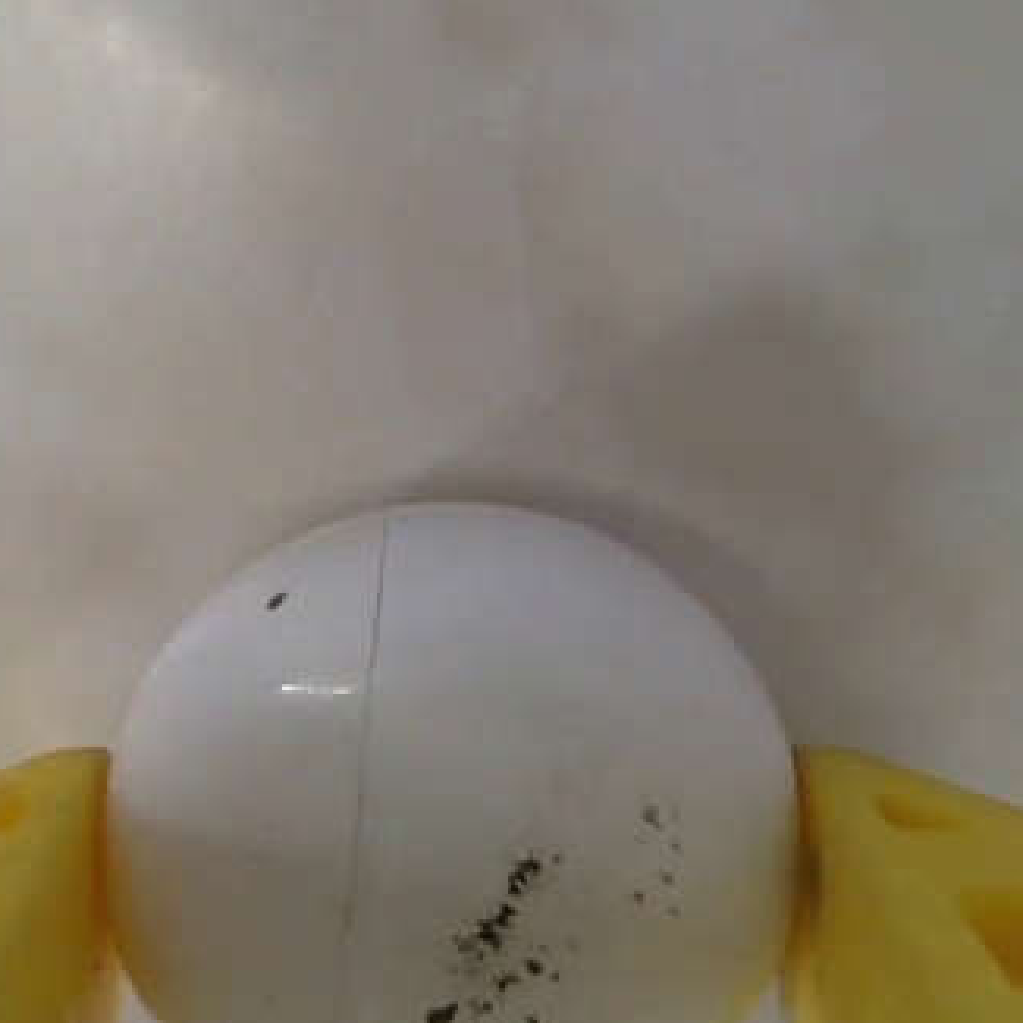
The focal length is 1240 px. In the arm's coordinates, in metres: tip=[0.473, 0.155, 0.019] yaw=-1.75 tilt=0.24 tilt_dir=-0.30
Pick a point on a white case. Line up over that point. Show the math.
White case: at (440, 751)
Where the gripper would land: (442, 821)
Offset right in the picture ~ -0.001 m
Offset up in the picture ~ 0.014 m
Picture right, in the arm's axes = (cos(yaw), sin(yaw)) = (cos(-1.75), sin(-1.75)) = (-0.178, -0.984)
Picture up, in the arm's axes = (-sin(yaw), cos(yaw)) = (0.984, -0.178)
Move = offset right * picture right + offset up * picture up = -0.001 * (-0.178, -0.984) + 0.014 * (0.984, -0.178) = (0.014, -0.002) m
New position = tip + move = (0.473, 0.155) + (0.014, -0.002) = (0.487, 0.153) m
Length of the move = sqrt(0.014**2 + (-0.002)**2) = 0.014 m
Lined up already (within 0.02 m)? 0.014 < 0.02, so yes
